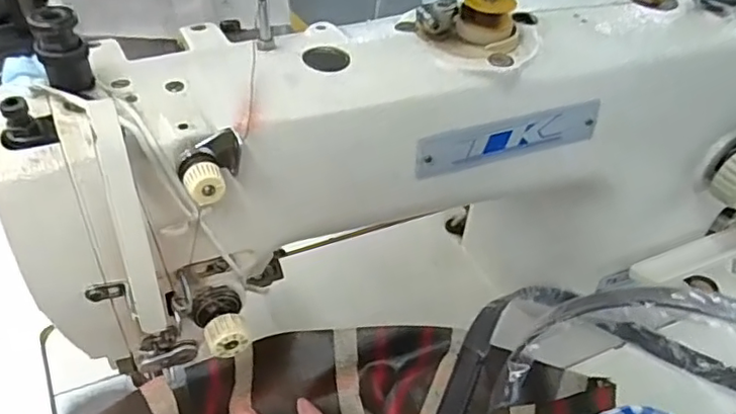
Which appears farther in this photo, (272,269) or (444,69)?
(272,269)

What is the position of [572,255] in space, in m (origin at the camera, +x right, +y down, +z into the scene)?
(0.140, 0.035, 0.437)

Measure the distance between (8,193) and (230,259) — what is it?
0.10 metres

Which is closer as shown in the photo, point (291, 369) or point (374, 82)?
point (374, 82)

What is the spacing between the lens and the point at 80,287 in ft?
0.82

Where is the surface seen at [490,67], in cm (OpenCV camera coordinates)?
(5.5, -6.3, 29.5)

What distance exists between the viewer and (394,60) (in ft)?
0.95

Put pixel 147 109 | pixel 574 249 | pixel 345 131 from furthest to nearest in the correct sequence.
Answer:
pixel 574 249 → pixel 345 131 → pixel 147 109

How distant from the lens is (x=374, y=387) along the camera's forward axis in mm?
386

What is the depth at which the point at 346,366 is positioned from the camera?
0.39 meters

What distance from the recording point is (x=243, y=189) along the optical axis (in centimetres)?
26.3

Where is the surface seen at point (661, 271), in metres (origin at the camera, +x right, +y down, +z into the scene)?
(0.189, 0.044, 0.413)

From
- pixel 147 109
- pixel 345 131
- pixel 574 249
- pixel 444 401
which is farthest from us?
pixel 574 249

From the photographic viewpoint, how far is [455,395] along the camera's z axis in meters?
0.36

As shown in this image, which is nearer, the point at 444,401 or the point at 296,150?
the point at 296,150

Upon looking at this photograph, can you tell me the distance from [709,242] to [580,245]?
105 millimetres

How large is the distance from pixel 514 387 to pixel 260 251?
150 mm

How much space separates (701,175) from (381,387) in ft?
0.81

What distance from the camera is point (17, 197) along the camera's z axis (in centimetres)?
22.3

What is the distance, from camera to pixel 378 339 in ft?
1.28

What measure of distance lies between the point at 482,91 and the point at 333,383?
0.21m

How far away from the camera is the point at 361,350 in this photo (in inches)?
15.46

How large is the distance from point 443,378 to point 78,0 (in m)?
1.81
